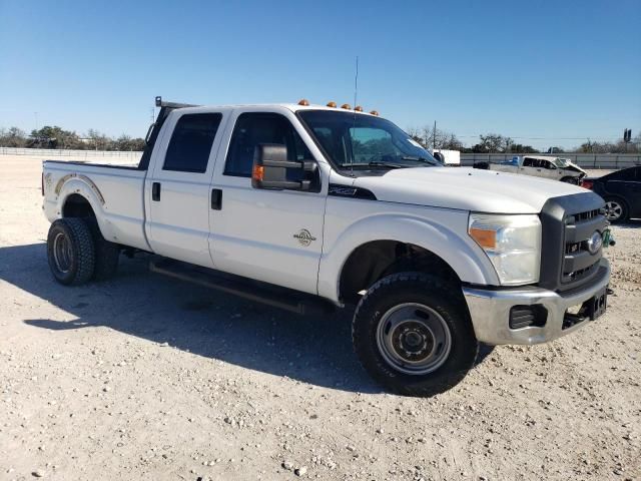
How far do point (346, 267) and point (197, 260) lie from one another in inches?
62.7

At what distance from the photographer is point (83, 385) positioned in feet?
12.2

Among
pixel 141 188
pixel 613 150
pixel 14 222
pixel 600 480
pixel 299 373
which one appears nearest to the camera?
pixel 600 480

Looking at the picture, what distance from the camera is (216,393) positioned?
3682 mm

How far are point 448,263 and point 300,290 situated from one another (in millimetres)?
1295

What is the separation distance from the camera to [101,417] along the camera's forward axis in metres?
3.31

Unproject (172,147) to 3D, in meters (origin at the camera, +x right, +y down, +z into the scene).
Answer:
(-1.42, -0.89, 5.15)

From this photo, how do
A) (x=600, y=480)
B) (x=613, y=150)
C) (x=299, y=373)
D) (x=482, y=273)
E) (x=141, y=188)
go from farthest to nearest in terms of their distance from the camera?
(x=613, y=150) > (x=141, y=188) > (x=299, y=373) > (x=482, y=273) > (x=600, y=480)

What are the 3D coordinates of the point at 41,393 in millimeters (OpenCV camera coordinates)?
(-1866, 1022, 3588)

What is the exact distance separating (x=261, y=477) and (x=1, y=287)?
4.75m

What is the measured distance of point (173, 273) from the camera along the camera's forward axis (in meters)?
5.18

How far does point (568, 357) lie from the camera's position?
4.42m

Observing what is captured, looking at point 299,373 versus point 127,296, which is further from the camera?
point 127,296

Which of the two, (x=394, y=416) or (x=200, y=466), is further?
(x=394, y=416)

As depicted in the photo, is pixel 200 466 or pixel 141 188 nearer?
pixel 200 466

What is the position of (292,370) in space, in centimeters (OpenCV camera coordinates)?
(-21, 99, 411)

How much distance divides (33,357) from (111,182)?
214cm

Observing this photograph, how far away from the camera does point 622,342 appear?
4762 mm

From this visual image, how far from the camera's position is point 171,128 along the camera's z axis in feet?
17.2

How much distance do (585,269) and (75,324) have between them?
4306 mm

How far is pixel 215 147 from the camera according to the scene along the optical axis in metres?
4.71

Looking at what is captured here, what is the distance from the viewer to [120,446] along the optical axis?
2996 millimetres

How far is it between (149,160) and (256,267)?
1.81 meters
